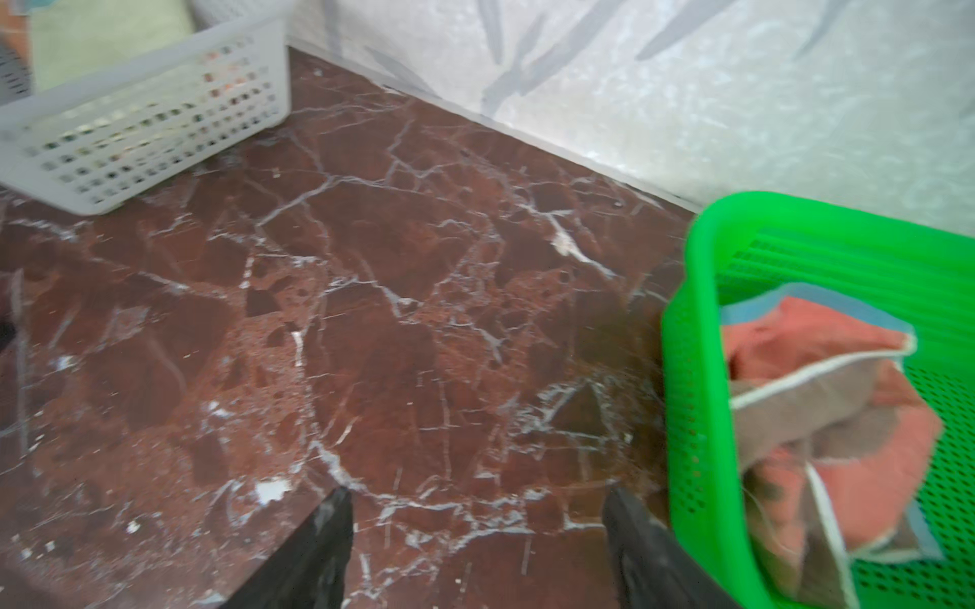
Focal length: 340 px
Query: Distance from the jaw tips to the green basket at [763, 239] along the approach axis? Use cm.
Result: 18.7 cm.
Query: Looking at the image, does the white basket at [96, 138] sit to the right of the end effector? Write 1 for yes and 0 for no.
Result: 0
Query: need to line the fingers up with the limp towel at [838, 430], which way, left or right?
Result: Right.
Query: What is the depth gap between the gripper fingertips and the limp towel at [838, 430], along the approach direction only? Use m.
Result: It's 0.109 m.
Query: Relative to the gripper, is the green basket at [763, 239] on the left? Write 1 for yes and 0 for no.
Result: 0
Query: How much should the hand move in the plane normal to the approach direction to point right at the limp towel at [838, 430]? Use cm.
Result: Go 25.0 cm right and 8.8 cm down.
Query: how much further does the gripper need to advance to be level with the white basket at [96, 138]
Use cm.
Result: 20.2 cm ahead.
